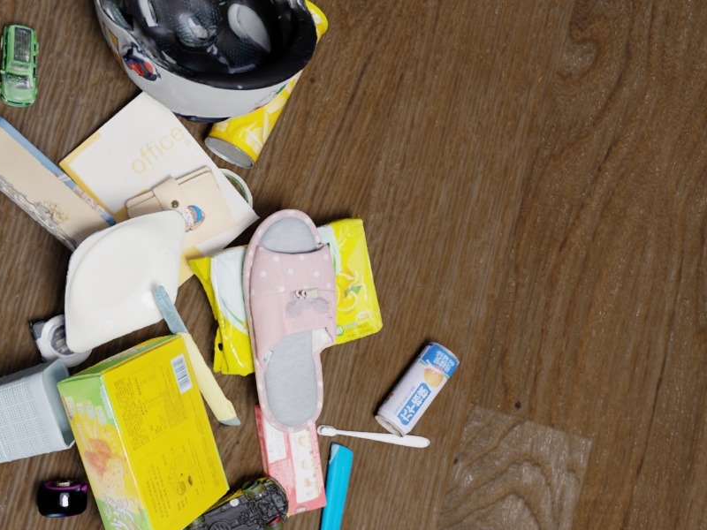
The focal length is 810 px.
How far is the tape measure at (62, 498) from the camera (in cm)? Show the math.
Endpoints: (36, 498), (88, 498)
Actual span ≈ 6.1 cm
Span in the image = 88 - 36 = 52 px
Distance from the camera = focal length · actual span / span in the image = 810 · 6.1 / 52 = 95.0 cm
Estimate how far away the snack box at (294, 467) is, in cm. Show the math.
Endpoints: (255, 405), (324, 506)
Actual span ≈ 16.2 cm
Span in the image = √((324 - 255)² + (506 - 405)²) = 122 px
Distance from the camera = focal length · actual span / span in the image = 810 · 16.2 / 122 = 107.6 cm
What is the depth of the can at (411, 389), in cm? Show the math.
Endpoints: (448, 348), (387, 431)
Actual span ≈ 14.3 cm
Span in the image = √((448 - 387)² + (431 - 348)²) = 103 px
Distance from the camera = focal length · actual span / span in the image = 810 · 14.3 / 103 = 112.5 cm
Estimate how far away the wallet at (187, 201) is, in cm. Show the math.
Endpoints: (129, 217), (213, 173)
Actual span ≈ 11.5 cm
Span in the image = √((213 - 129)² + (217 - 173)²) = 95 px
Distance from the camera = focal length · actual span / span in the image = 810 · 11.5 / 95 = 98.1 cm
